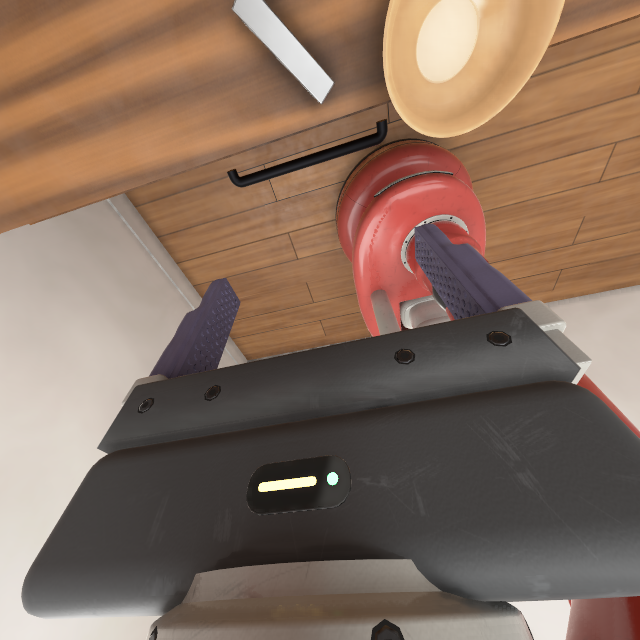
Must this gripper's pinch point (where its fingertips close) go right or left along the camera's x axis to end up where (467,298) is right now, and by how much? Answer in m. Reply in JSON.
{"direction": "right", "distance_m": 0.053}

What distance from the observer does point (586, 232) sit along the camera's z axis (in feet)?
3.56

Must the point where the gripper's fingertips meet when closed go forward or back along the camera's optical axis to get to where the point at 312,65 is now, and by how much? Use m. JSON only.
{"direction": "forward", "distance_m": 0.064}

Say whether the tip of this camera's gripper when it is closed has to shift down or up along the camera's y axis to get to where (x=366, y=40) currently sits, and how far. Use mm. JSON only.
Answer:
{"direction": "up", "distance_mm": 211}

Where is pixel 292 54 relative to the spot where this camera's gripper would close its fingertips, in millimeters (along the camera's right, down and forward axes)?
(-22, -189, 59)

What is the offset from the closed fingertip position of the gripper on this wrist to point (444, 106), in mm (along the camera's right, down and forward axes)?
(117, -169, 86)

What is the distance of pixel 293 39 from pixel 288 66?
0.64 inches

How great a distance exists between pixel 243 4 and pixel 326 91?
0.264ft

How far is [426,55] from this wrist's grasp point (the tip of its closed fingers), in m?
0.23

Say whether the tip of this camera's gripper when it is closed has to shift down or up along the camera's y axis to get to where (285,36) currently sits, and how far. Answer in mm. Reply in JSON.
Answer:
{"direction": "up", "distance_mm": 197}

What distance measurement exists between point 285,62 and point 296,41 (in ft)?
0.05

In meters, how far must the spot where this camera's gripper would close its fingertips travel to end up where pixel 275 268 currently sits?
1.07

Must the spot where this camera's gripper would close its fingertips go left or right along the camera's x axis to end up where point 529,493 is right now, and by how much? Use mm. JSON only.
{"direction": "right", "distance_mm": 30}

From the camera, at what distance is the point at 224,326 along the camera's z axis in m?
0.14

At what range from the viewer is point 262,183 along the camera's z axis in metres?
0.94

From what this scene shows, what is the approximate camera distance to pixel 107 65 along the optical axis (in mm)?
225

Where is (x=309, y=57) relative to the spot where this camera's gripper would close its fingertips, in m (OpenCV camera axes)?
(-0.008, -0.188, 0.060)

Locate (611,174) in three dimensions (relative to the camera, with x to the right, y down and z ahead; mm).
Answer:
(1086, -542, 937)

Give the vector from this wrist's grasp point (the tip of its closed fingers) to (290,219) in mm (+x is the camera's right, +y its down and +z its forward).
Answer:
(-120, -381, 881)

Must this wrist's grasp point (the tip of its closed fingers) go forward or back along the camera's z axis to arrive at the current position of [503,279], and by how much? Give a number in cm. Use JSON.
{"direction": "back", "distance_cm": 6.2}
